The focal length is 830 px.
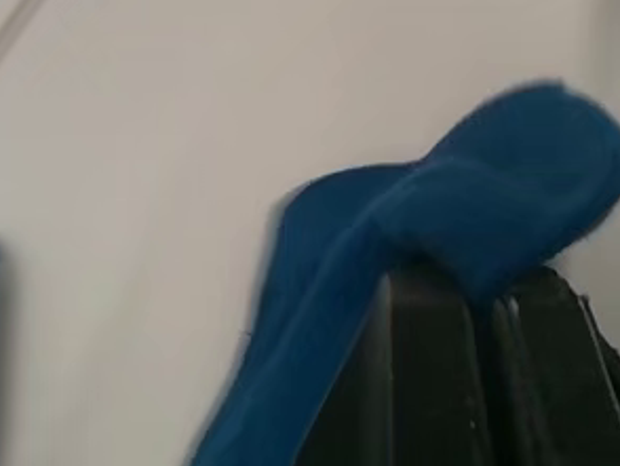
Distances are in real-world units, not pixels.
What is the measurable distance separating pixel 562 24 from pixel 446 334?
0.507 feet

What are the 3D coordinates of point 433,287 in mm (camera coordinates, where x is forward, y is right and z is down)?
(77, 11, 5)

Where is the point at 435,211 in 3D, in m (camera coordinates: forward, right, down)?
(0.087, 0.013, -0.002)

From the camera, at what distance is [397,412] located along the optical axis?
0.065 m

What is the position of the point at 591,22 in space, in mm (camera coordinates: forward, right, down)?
(200, 70, -53)

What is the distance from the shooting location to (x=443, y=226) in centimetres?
8.5

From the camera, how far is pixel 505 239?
0.275ft

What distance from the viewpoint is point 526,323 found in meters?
0.072

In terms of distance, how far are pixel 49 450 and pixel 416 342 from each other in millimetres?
134

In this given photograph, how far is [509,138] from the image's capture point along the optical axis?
0.338 ft

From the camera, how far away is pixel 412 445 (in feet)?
0.204

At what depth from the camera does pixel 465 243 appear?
0.273 ft

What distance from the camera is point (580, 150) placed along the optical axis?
0.095 meters

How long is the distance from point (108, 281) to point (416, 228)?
0.132m

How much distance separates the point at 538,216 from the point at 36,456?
0.446 feet

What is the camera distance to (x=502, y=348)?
7.1cm

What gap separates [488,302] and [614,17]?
0.147m

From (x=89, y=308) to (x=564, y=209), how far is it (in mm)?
141
